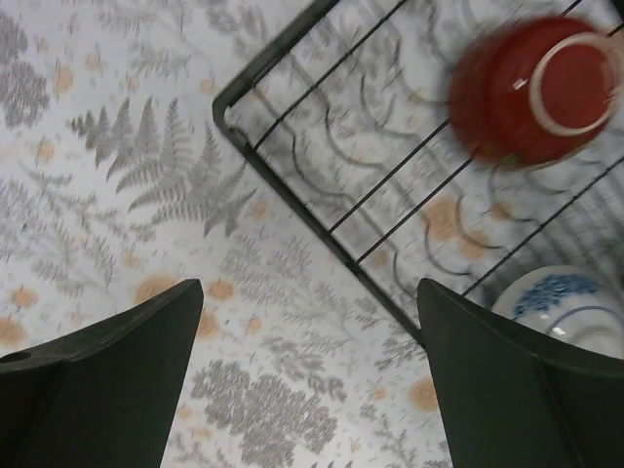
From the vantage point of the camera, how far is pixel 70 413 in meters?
0.069

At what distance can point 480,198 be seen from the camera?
1.101ft

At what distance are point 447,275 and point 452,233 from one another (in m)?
0.040

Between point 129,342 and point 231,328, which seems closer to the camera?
point 129,342

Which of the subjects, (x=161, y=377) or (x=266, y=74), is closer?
(x=161, y=377)

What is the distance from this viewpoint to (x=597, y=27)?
0.783 feet

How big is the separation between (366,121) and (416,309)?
0.179 m

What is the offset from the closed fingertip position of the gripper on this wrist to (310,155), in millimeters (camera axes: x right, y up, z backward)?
(0, 89, -174)

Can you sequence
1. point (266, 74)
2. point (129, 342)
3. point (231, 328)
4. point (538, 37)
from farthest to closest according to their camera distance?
point (231, 328) > point (266, 74) > point (538, 37) > point (129, 342)

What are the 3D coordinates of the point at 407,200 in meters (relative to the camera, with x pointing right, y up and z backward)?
(0.082, 0.033, -0.334)

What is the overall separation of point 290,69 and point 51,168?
212mm

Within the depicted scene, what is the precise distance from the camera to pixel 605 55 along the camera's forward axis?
23.6 centimetres

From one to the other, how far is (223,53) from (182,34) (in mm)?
34

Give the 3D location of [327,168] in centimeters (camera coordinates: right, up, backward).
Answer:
(1.3, 6.0, -32.7)

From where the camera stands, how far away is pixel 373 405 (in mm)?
389

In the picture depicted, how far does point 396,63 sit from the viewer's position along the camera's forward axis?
0.306 metres

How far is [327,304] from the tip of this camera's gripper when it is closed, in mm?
214

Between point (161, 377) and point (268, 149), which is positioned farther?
point (268, 149)

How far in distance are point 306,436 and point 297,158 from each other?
280 mm

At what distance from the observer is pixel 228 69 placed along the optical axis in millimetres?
303

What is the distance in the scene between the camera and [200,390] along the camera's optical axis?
370 mm

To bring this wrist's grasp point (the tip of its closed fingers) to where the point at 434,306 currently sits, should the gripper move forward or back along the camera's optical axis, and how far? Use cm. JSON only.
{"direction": "back", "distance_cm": 2.0}

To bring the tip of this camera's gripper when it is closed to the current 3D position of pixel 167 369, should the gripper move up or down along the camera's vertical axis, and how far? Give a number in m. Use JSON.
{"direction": "down", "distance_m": 0.020}

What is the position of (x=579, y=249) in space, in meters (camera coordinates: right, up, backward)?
(0.244, -0.010, -0.346)

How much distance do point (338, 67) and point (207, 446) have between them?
0.379 m

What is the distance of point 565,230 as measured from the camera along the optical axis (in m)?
0.339

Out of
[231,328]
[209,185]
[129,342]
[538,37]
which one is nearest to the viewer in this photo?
[129,342]
